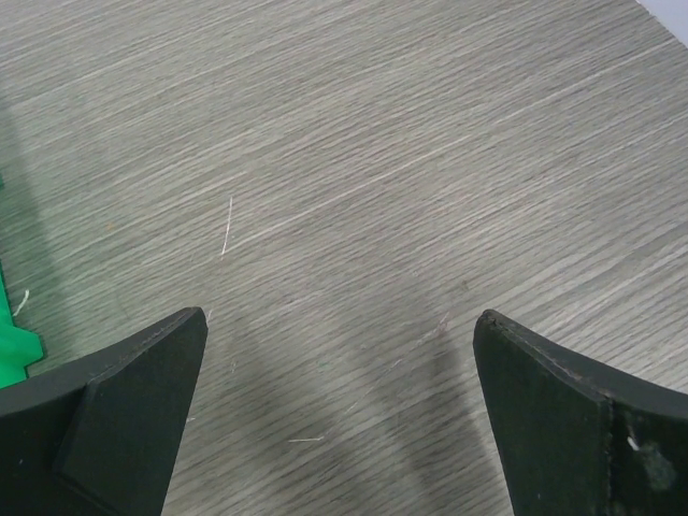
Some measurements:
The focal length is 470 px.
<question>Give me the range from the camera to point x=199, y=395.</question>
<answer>~17.7 centimetres</answer>
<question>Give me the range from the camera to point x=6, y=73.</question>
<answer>~24.6 centimetres</answer>
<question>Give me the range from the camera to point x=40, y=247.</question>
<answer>~20.5 centimetres</answer>
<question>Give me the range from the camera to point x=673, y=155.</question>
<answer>~20.6 centimetres</answer>
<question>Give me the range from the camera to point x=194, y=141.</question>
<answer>~22.2 centimetres</answer>
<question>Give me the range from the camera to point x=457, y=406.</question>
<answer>~17.0 centimetres</answer>
